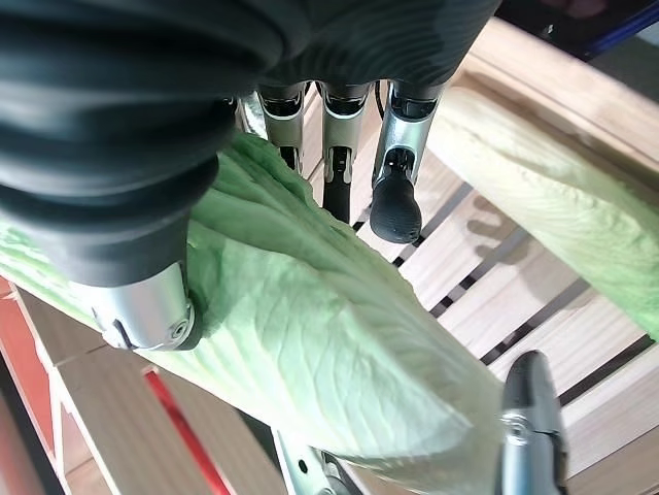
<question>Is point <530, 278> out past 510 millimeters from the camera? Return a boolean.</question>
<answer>false</answer>
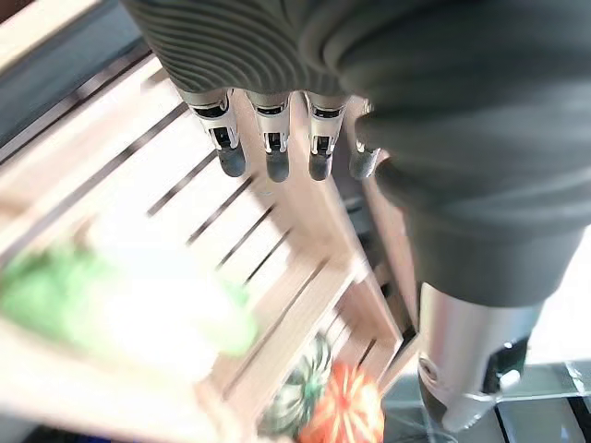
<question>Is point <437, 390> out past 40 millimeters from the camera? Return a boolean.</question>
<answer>true</answer>
